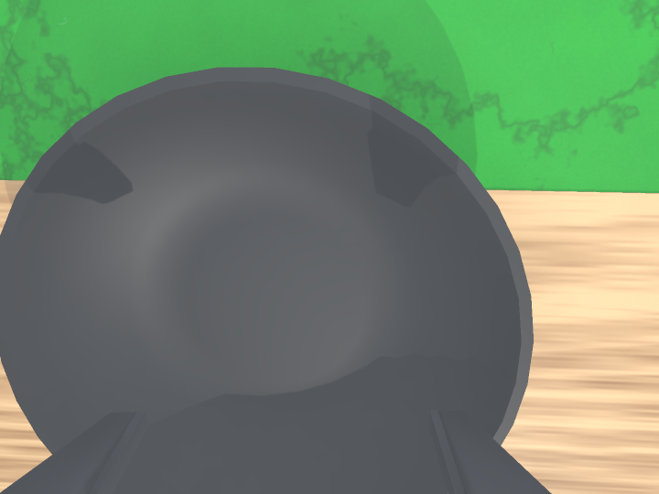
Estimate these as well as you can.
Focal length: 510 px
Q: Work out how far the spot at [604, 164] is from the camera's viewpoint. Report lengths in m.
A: 0.147
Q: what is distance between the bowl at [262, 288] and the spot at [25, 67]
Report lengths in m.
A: 0.095
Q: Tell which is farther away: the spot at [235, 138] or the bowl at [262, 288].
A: bowl at [262, 288]
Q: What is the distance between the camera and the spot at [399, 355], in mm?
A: 162
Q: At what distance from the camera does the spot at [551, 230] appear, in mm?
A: 153
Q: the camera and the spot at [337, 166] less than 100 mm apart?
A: no
